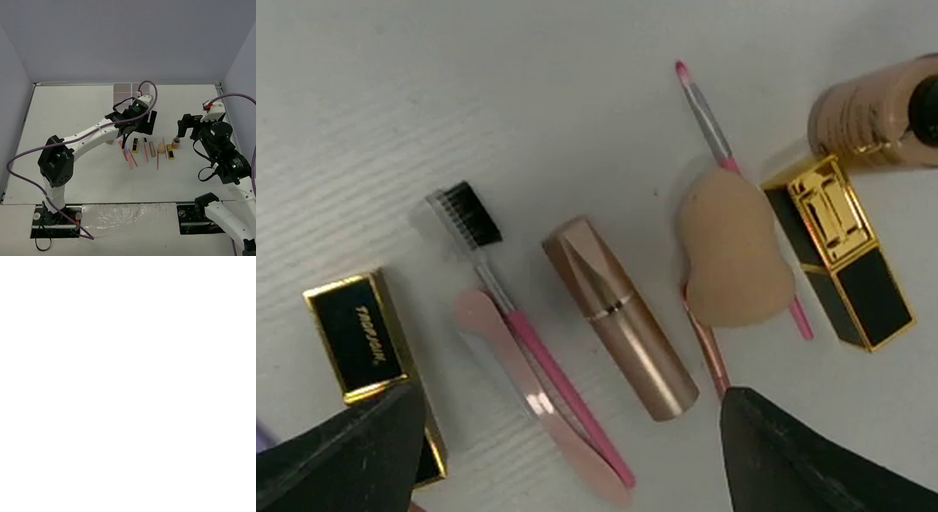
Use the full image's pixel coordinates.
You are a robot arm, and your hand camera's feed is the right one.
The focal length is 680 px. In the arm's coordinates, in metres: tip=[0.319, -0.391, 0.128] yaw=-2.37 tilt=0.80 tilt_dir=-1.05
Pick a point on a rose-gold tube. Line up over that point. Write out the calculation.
Rose-gold tube: pixel (622, 319)
Where the gripper would land: (513, 337)
Offset right in the picture ≈ 0.037 m
Offset up in the picture ≈ 0.008 m
Picture right, in the arm's axes = (cos(yaw), sin(yaw)) = (cos(-2.37), sin(-2.37)) = (-0.717, -0.697)
Picture up, in the arm's axes = (-sin(yaw), cos(yaw)) = (0.697, -0.717)
Move = offset right × picture right + offset up × picture up = 0.037 × (-0.717, -0.697) + 0.008 × (0.697, -0.717) = (-0.021, -0.032) m
Target = tip + move = (0.319, -0.391) + (-0.021, -0.032) = (0.298, -0.423) m
Length of the move = √((-0.021)² + (-0.032)²) = 0.038 m
Lined up to begin with (within 0.02 m)? 0.038 ≥ 0.02, so no
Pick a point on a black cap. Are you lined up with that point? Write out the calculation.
Black cap: pixel (914, 107)
Where the gripper would land: (513, 337)
Offset right in the picture ≈ 0.118 m
Offset up in the picture ≈ 0.077 m
Picture right, in the arm's axes = (cos(yaw), sin(yaw)) = (cos(-2.37), sin(-2.37)) = (-0.717, -0.697)
Picture up, in the arm's axes = (-sin(yaw), cos(yaw)) = (0.697, -0.717)
Move = offset right × picture right + offset up × picture up = 0.118 × (-0.717, -0.697) + 0.077 × (0.697, -0.717) = (-0.031, -0.137) m
Target = tip + move = (0.319, -0.391) + (-0.031, -0.137) = (0.288, -0.528) m
Length of the move = √((-0.031)² + (-0.137)²) = 0.140 m
Lined up (within 0.02 m)? 0.140 ≥ 0.02, so no
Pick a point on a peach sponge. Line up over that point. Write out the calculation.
Peach sponge: pixel (728, 256)
Where the gripper would land: (513, 337)
Offset right in the picture ≈ 0.069 m
Offset up in the picture ≈ 0.031 m
Picture right, in the arm's axes = (cos(yaw), sin(yaw)) = (cos(-2.37), sin(-2.37)) = (-0.717, -0.697)
Picture up, in the arm's axes = (-sin(yaw), cos(yaw)) = (0.697, -0.717)
Move = offset right × picture right + offset up × picture up = 0.069 × (-0.717, -0.697) + 0.031 × (0.697, -0.717) = (-0.028, -0.070) m
Target = tip + move = (0.319, -0.391) + (-0.028, -0.070) = (0.291, -0.461) m
Length of the move = √((-0.028)² + (-0.070)²) = 0.075 m
Lined up to begin with (within 0.02 m)? 0.075 ≥ 0.02, so no
